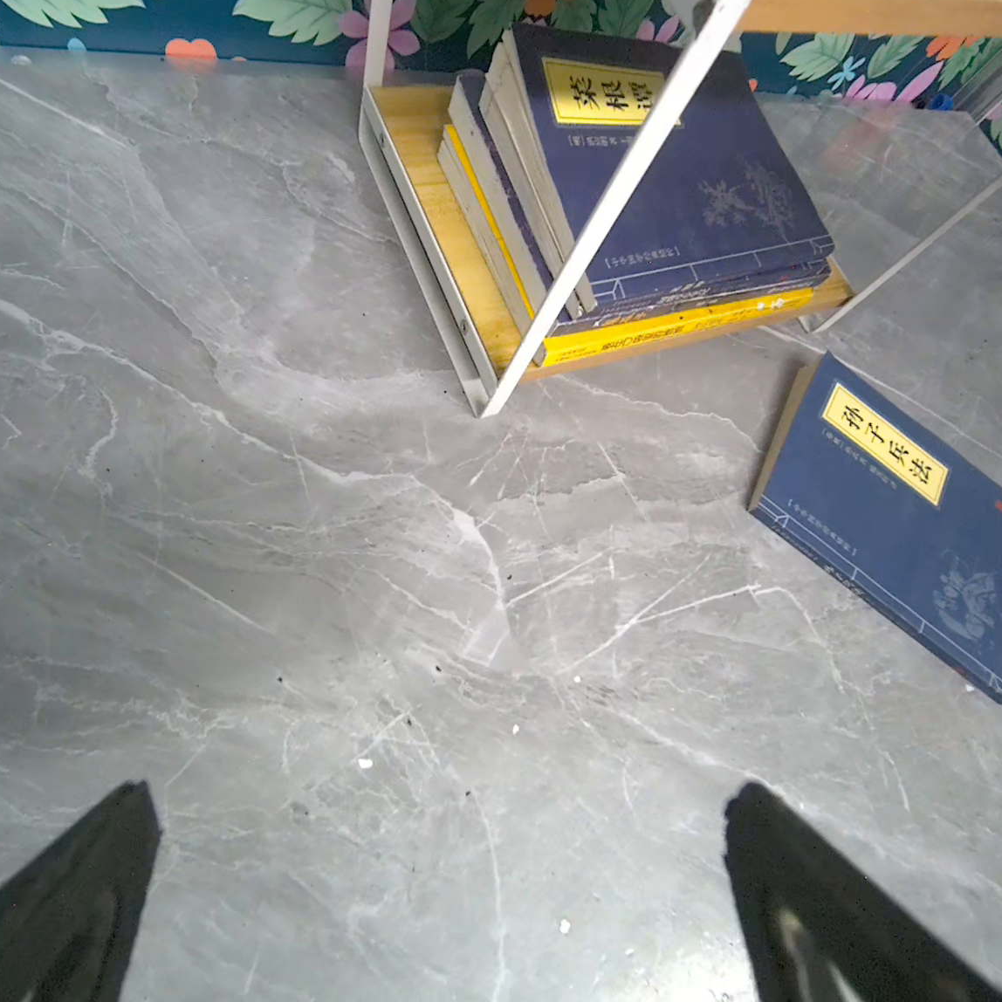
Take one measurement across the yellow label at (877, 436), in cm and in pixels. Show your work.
Real size ≈ 9.4 cm
Edges: (829, 399), (943, 488)
Size in pixels = sqrt((943 - 829)^2 + (488 - 399)^2) = 145 px
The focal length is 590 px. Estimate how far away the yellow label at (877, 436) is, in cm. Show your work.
Distance = focal length * real size / size in pixels = 590 * 9.4 / 145 = 38.2 cm
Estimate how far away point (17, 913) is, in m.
0.067
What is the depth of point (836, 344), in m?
0.445
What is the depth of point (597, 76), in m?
0.298
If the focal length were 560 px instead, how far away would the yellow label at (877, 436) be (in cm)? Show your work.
Distance = focal length * real size / size in pixels = 560 * 9.4 / 145 = 36.3 cm
